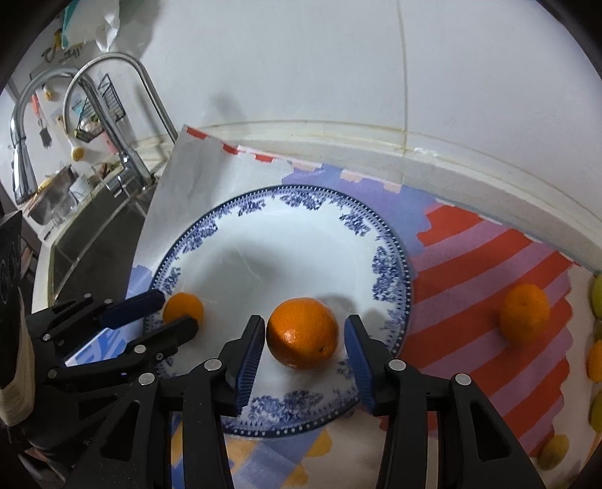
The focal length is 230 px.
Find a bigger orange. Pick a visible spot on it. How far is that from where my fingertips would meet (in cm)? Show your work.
Where the fingertips would meet: pixel (306, 323), depth ≈ 12.9 cm
Bigger orange: pixel (301, 332), depth ≈ 10.7 cm
Ahead = object depth − fingertip depth = 10.7 − 12.9 = -2.2 cm
Right of the fingertips ≈ -0.2 cm
Down from the fingertips ≈ -0.1 cm
Total distance = √(ahead² + right² + down²) = √((-2.2)² + (-0.2)² + (-0.1)²) = 2.2 cm
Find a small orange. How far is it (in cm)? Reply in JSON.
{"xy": [183, 308], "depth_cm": 14.9}
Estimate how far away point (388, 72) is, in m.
0.135
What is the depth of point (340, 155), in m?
0.217
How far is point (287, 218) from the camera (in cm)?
21.0
